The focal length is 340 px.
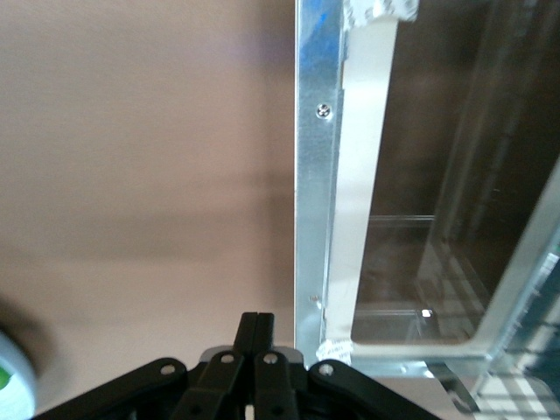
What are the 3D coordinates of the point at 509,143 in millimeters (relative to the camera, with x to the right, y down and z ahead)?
(132, -39, 195)

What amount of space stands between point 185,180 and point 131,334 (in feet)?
0.533

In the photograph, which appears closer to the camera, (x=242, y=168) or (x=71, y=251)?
(x=242, y=168)

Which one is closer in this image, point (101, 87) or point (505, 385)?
point (101, 87)

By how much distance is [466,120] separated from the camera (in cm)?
18.8

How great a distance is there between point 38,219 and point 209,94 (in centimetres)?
14.4

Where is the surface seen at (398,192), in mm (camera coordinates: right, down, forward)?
(72, -12, 212)

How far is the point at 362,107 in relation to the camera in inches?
5.74

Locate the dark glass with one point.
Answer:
[437, 158]

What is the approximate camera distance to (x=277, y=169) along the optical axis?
7.99 inches

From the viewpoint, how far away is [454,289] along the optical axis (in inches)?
10.19

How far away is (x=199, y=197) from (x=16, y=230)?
0.128m

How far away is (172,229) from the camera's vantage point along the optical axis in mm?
226

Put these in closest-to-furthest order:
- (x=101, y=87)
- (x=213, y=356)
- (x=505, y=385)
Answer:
(x=213, y=356) < (x=101, y=87) < (x=505, y=385)

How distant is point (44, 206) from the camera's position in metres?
0.213

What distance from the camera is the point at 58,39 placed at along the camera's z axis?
163mm

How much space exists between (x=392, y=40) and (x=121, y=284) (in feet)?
0.784

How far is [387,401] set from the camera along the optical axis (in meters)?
0.087
